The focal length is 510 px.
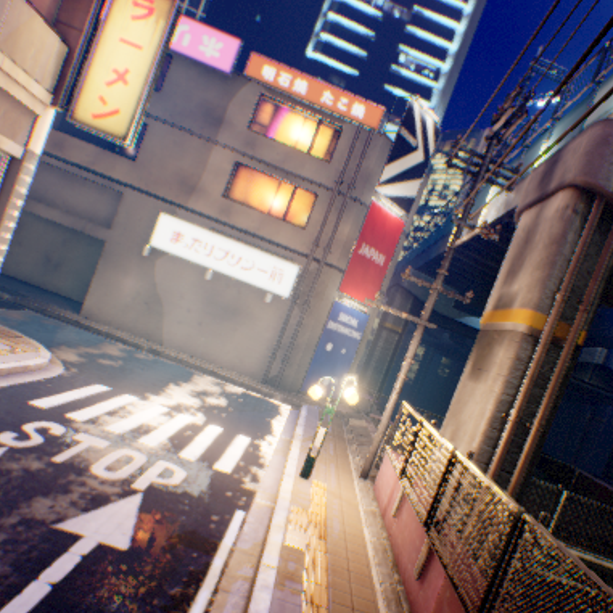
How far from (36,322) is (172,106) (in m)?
10.4

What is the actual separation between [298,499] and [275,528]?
1.65m

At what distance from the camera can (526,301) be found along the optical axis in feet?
35.7

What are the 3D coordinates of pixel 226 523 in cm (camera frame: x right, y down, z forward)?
(-122, 339, 782)

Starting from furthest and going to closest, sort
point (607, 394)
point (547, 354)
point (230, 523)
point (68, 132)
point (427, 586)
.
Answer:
point (607, 394) → point (68, 132) → point (547, 354) → point (230, 523) → point (427, 586)

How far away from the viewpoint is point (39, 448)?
839 centimetres

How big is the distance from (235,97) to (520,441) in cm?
1844

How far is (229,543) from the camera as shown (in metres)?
7.23

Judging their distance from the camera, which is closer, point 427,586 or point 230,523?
point 427,586

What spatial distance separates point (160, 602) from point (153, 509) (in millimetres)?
2247

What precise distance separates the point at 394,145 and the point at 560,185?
41.5ft

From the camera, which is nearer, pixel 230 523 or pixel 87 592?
pixel 87 592

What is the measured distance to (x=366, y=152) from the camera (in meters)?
22.3

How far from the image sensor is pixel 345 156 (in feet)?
74.2

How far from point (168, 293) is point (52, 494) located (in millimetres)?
16082

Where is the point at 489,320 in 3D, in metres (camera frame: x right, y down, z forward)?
(4.69, 0.40, 12.68)

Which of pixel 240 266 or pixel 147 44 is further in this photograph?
pixel 240 266

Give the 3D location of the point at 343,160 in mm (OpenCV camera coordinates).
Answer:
(1701, -6100, 22636)

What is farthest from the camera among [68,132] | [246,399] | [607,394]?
[607,394]

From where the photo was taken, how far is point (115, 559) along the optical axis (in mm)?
5957

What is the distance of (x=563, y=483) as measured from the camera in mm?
22434

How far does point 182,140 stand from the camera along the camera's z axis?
2290 cm

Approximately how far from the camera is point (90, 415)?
10.8 m
